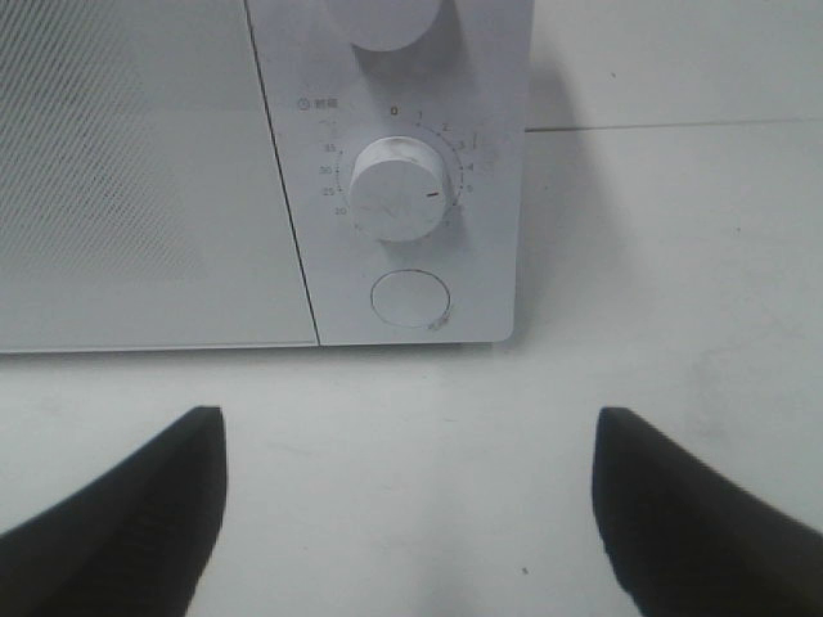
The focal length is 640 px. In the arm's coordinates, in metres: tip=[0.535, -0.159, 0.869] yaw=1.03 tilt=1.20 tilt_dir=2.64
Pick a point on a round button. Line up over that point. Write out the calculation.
Round button: at (412, 298)
Where the gripper would land: below the picture
Gap right in the picture: about -0.005 m
Gap up in the picture: about 0.140 m
Picture right, in the arm's axes = (cos(yaw), sin(yaw)) = (cos(1.03), sin(1.03)) = (0.515, 0.857)
Picture up, in the arm's axes = (-sin(yaw), cos(yaw)) = (-0.857, 0.515)
Move = gap right * picture right + gap up * picture up = -0.005 * (0.515, 0.857) + 0.140 * (-0.857, 0.515) = (-0.123, 0.068) m
Target = tip + move = (0.535, -0.159) + (-0.123, 0.068) = (0.412, -0.091) m
Distance to move = sqrt((-0.123)^2 + 0.068^2) = 0.141 m
Lined up before the move (within 0.02 m)? 0.141 >= 0.02, so no
